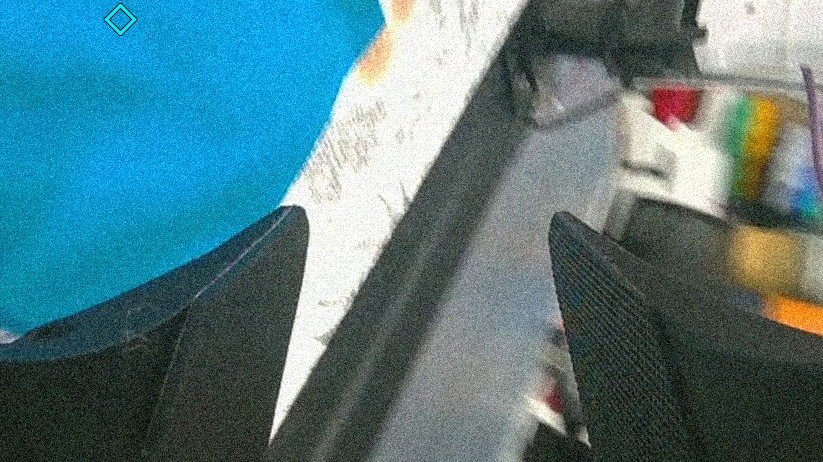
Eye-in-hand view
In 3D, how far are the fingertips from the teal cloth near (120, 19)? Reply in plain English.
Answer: Distance from the claw tips to the teal cloth near (120, 19) is estimated at 4.3 inches.
